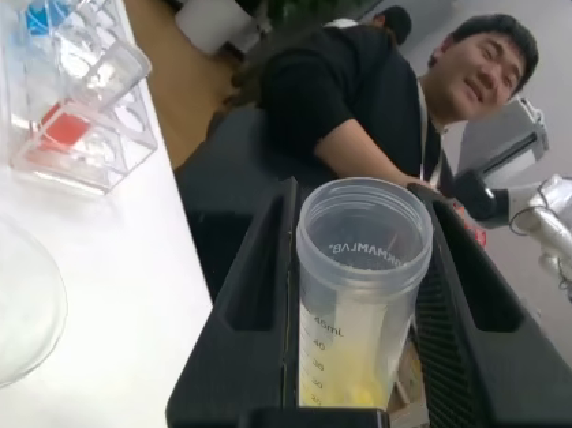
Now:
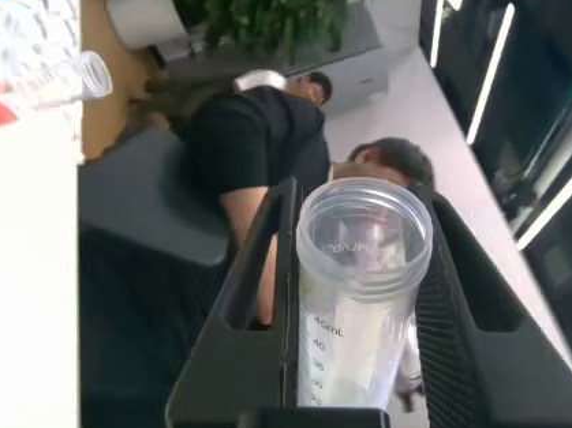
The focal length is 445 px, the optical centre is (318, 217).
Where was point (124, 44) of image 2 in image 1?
[203, 52]
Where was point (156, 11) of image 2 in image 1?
[217, 9]
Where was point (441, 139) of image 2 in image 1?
[548, 17]
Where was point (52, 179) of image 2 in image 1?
[146, 174]
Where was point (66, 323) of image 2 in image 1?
[193, 293]
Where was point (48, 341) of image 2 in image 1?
[181, 310]
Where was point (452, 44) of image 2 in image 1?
out of view
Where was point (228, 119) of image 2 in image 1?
[294, 71]
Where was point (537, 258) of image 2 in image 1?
out of view
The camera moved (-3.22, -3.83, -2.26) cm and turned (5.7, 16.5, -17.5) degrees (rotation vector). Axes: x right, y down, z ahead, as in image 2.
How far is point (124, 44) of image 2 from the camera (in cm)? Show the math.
In image 1: (203, 52)
Lens distortion: small
Without the rotation = (203, 52) rotated by (-5.7, -16.5, 17.5) degrees = (116, 37)
Parallax in x = 116 - 124 = -8 px, too small to triangulate
Estimated depth ~ 284.5 cm
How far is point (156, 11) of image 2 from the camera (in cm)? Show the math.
In image 1: (217, 9)
Lens distortion: small
Without the rotation = (217, 9) rotated by (-5.7, -16.5, 17.5) degrees = (147, 3)
Parallax in x = 147 - 156 = -9 px, too small to triangulate
Estimated depth ~ 272.5 cm
